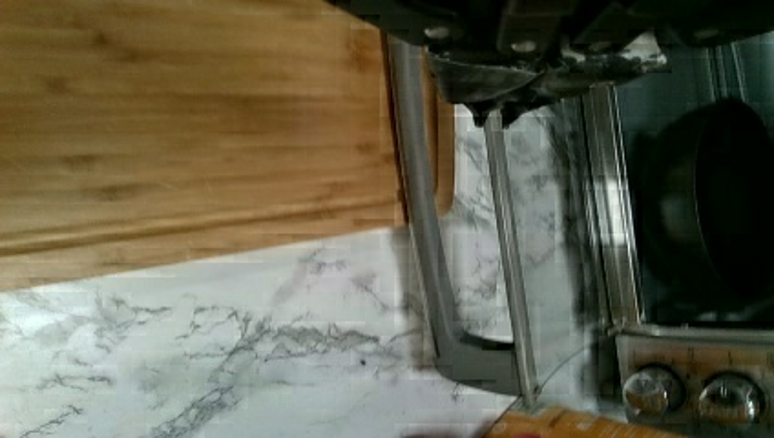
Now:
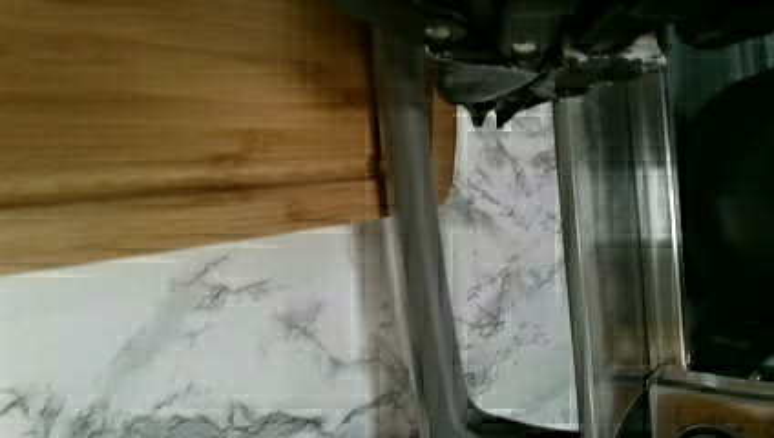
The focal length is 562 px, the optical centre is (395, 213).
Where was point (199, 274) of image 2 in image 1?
[311, 255]
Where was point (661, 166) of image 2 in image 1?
[617, 181]
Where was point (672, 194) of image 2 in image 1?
[625, 203]
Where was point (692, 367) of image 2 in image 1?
[646, 322]
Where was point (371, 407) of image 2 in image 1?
[407, 334]
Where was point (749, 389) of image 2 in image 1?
[682, 334]
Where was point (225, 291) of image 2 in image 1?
[324, 265]
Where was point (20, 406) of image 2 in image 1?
[235, 315]
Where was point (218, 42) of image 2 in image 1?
[317, 140]
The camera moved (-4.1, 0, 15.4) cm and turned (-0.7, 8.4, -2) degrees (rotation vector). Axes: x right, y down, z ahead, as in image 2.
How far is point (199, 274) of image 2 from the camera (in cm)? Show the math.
Match in image 1: (311, 255)
Lens distortion: small
Corrected for the turn = (311, 255) rotated by (0.7, -8.4, 2) degrees = (223, 245)
Disparity in y = 245 - 274 = -29 px
Pixels from centre = 245 - 213 = 32 px
Depth = (focal length · move down - pixels from centre · move ahead) / disparity = (562 · 0 - 32 · 15.4) / (-29) = (0 - 492.8) / (-29) = -492.8 / (-29) = 17.0 cm
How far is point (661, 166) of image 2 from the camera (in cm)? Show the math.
Match in image 1: (617, 181)
Lens distortion: small
Corrected for the turn = (617, 181) rotated by (0.7, -8.4, 2) degrees = (528, 182)
Disparity in x = 528 - 661 = -133 px
Pixels from centre = 528 - 395 = 133 px
Depth = (focal length · move right - pixels from centre · move ahead) / disparity = (562 · (-4.1) - 133 · 15.4) / (-133) = (-2304.2 - 2048.2) / (-133) = -4352.4 / (-133) = 32.7 cm
